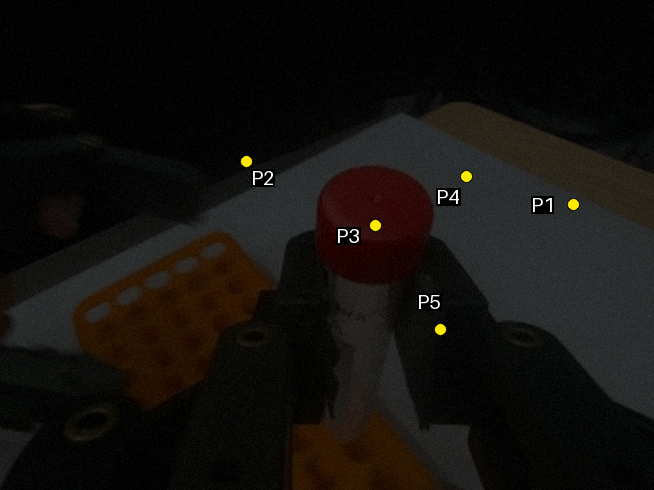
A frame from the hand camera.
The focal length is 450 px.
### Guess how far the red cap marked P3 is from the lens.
2.7 in

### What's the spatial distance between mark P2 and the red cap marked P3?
48.1 in

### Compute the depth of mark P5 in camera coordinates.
2.9 in

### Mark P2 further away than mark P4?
yes

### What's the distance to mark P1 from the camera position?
15.0 in

